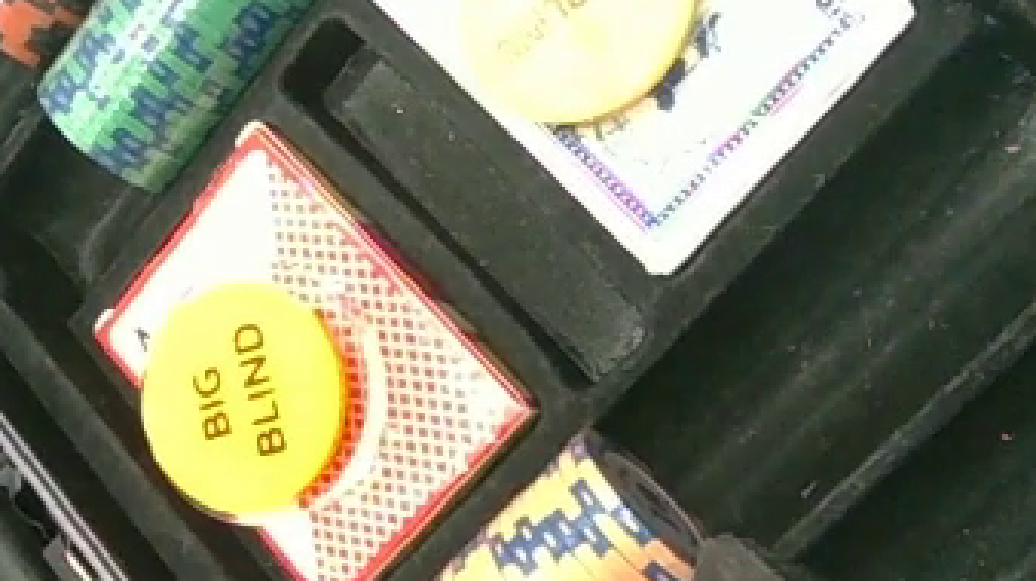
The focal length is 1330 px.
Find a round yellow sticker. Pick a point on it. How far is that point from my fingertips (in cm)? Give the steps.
Where the fingertips would meet: at (324, 566), depth ≈ 14.9 cm
Round yellow sticker: at (246, 383), depth ≈ 27.9 cm
Ahead = object depth - fingertip depth = 27.9 - 14.9 = 13.0 cm
Right of the fingertips ≈ -1.8 cm
Down from the fingertips ≈ -2.2 cm
Straight-line distance = √(ahead² + right² + down²) = √(13.0² + (-1.8)² + (-2.2)²) = 13.3 cm
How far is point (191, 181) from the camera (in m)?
0.307
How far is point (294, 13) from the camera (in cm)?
29.1
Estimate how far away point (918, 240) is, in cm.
25.0
